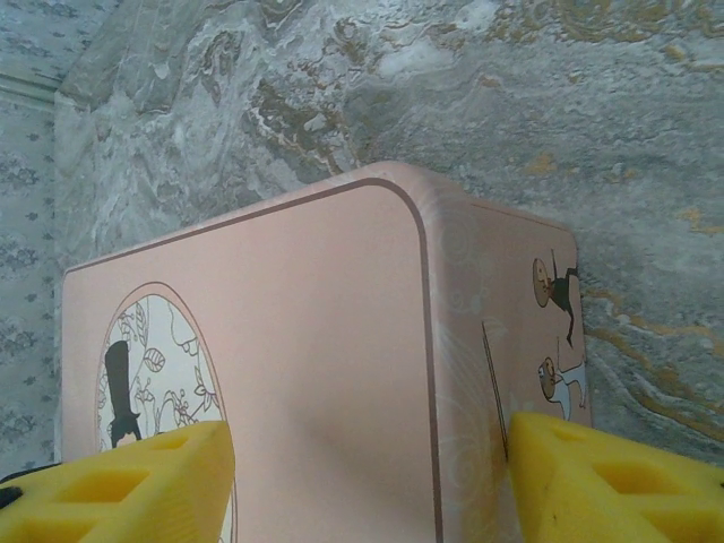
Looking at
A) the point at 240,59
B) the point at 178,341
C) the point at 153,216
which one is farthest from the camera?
the point at 153,216

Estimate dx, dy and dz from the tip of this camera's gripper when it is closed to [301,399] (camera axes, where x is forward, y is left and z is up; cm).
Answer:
(0.6, 1.5, 0.6)

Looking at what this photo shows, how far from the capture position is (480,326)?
8.2cm

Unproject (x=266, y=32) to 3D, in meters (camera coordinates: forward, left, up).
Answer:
(0.260, 0.058, 0.142)

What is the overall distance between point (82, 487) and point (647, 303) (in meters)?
0.142

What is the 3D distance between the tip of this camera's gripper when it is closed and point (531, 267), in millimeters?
58

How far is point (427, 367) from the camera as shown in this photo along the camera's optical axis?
7.8 cm

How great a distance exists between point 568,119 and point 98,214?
466mm

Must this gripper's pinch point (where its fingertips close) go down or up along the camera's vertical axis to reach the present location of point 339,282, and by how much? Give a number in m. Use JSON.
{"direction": "up", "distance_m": 0.033}

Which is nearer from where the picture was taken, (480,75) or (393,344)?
(393,344)

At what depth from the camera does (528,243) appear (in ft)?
0.367

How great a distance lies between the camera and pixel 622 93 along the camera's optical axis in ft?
0.437

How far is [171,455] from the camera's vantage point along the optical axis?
0.074 m

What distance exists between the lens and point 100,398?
0.620ft

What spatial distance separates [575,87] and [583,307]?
7.1cm

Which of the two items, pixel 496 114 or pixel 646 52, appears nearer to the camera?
pixel 646 52

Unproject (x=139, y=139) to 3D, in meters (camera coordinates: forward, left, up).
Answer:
(0.389, 0.198, 0.117)

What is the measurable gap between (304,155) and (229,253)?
127 mm

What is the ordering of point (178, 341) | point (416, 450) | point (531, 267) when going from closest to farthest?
1. point (416, 450)
2. point (531, 267)
3. point (178, 341)

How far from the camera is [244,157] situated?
0.894ft

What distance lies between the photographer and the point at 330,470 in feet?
0.307

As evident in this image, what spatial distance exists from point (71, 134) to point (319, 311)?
58.4cm

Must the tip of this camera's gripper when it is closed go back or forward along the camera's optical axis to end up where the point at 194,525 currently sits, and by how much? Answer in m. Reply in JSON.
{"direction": "back", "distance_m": 0.018}

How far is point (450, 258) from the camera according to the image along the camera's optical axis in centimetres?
7.8

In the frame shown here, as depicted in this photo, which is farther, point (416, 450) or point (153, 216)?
point (153, 216)

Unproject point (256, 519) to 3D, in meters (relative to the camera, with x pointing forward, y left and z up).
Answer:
(0.111, 0.027, -0.063)

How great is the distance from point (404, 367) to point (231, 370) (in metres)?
0.058
